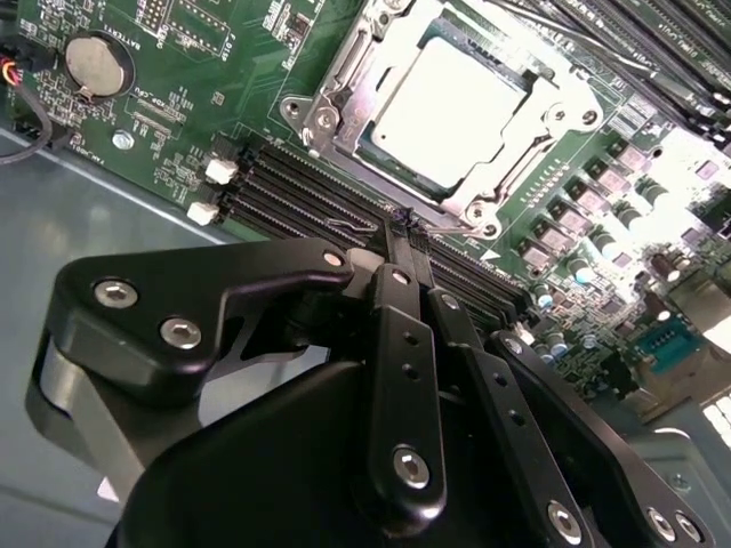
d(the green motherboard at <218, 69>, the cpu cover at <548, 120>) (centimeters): 12.0
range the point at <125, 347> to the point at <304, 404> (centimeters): 2.9
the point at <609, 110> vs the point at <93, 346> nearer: point at <93, 346>
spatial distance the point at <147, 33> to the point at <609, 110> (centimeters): 16.7
